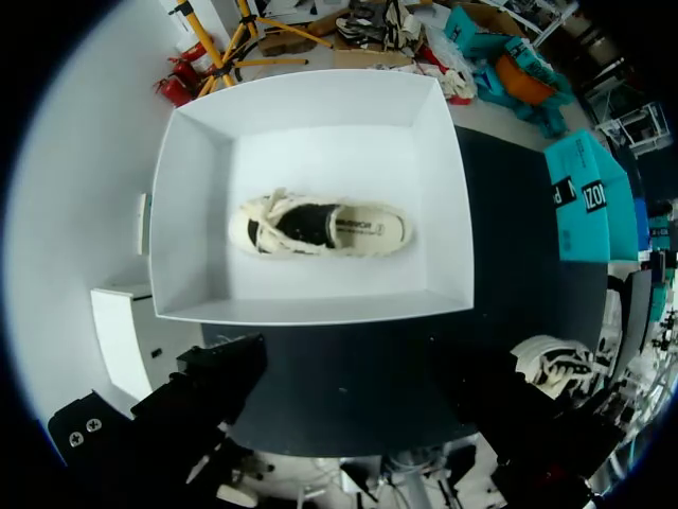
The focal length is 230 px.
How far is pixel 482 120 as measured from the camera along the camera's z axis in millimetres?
1150

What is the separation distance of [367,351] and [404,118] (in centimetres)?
39.4

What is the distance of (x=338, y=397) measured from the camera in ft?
1.136

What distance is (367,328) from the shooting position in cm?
34.6

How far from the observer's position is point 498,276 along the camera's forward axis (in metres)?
0.348

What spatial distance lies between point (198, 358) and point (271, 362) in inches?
12.68

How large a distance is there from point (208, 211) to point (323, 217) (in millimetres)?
230

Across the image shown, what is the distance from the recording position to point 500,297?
348 mm

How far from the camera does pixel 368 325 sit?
1.135 feet

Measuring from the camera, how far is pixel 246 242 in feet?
0.969

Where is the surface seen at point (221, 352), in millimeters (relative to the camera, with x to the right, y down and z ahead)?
(-50, 37, 75)

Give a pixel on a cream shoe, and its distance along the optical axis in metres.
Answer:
[317, 225], 0.279 metres

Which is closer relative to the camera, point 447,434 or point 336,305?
point 336,305

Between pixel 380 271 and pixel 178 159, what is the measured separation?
362mm

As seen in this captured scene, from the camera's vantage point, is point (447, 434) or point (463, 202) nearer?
point (463, 202)

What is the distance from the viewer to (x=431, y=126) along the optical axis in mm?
254

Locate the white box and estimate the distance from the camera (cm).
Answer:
[191, 191], 28.5 cm

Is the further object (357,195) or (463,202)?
(357,195)

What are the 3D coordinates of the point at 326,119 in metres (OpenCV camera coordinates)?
(-0.030, -0.234, 0.319)

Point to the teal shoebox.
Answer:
[584, 195]
